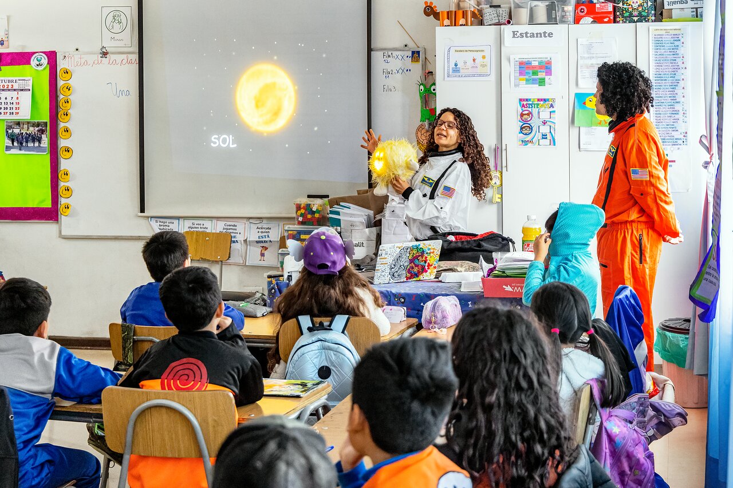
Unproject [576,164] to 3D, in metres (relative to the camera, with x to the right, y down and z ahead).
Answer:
(1.34, -0.51, 4.57)

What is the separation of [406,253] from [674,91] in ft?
7.23

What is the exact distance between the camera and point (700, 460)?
3.21 metres

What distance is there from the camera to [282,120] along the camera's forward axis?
530cm

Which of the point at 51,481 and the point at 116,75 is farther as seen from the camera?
the point at 116,75

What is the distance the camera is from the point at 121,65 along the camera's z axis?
542 centimetres

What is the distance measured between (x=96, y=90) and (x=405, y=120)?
2367mm

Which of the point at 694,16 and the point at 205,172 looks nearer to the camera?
the point at 694,16

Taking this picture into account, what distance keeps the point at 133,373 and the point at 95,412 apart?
176 mm

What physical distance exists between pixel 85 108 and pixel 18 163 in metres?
0.67

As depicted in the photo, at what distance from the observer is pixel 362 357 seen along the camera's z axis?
1.09 meters

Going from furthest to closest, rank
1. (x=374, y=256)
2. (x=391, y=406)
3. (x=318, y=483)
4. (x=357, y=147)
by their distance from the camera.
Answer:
1. (x=357, y=147)
2. (x=374, y=256)
3. (x=391, y=406)
4. (x=318, y=483)

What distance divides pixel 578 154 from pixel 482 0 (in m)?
1.20

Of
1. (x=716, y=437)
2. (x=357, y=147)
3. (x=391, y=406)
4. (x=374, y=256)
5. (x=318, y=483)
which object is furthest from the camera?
(x=357, y=147)

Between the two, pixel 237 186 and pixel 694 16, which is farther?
pixel 237 186

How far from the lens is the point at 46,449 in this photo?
7.18ft

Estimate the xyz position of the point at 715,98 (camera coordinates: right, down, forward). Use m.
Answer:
(1.60, -0.67, 3.31)

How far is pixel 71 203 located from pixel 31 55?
116cm

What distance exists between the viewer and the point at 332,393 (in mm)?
2350

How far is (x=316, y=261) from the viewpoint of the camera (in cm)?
254

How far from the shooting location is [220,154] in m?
5.36

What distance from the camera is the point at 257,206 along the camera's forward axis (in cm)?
537

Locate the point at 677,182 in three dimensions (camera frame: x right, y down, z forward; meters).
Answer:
(1.91, -0.38, 4.44)
